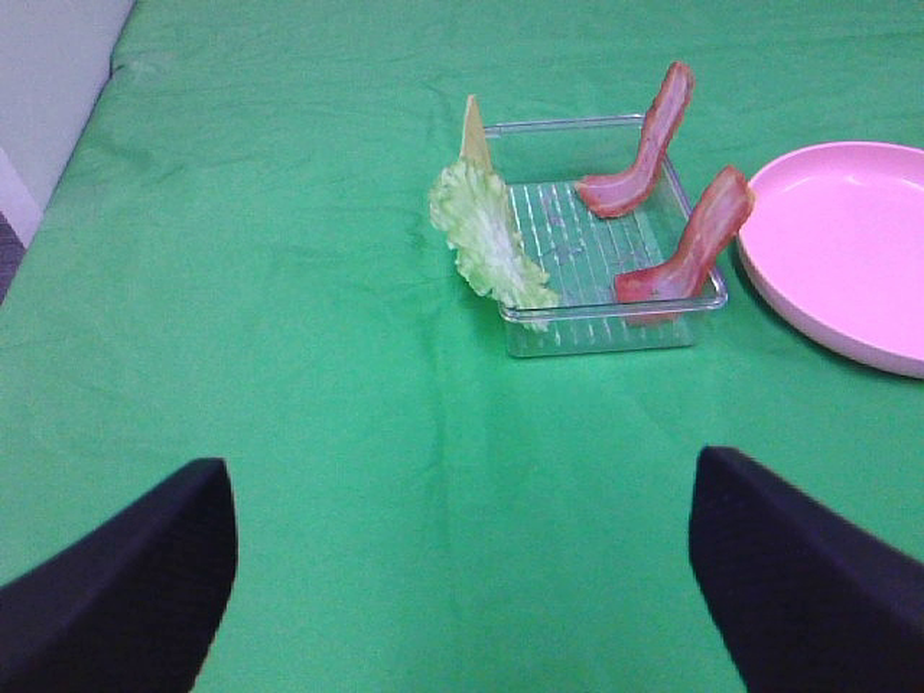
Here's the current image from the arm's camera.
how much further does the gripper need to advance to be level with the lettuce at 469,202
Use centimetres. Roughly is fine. 33cm
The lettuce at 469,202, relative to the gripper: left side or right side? right
